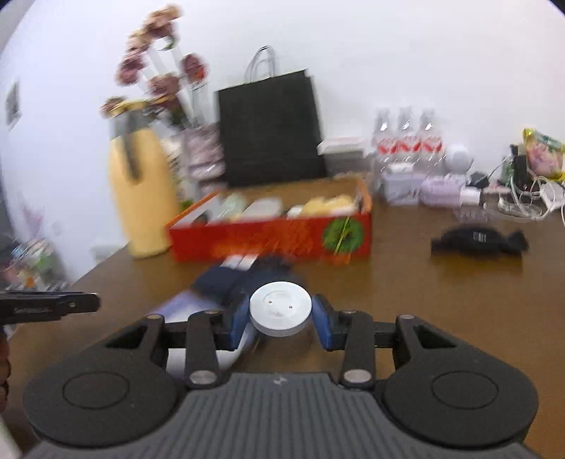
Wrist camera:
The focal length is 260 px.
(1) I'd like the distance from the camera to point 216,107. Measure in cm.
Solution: 60.1 centimetres
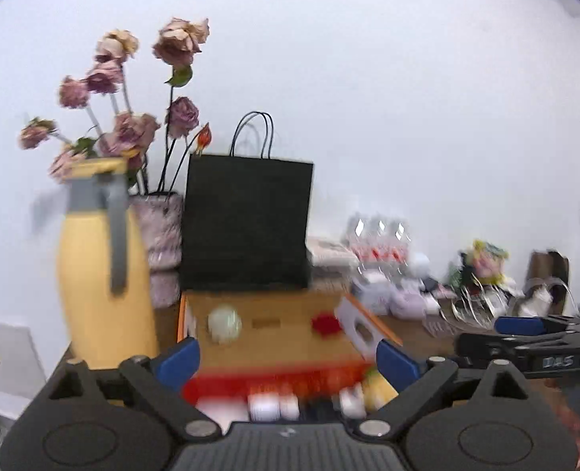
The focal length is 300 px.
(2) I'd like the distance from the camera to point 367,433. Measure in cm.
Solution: 5.3 centimetres
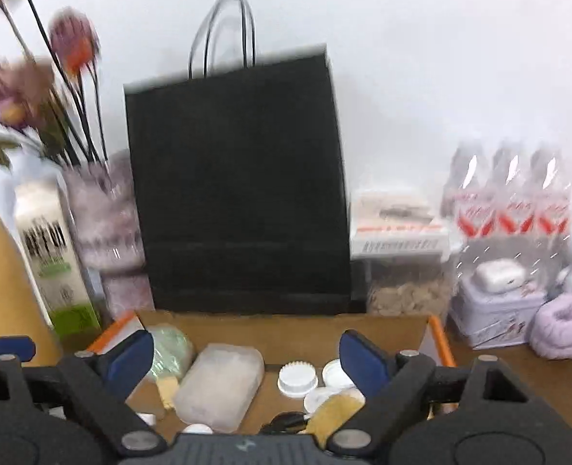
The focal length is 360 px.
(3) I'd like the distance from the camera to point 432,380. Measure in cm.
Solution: 8.3 centimetres
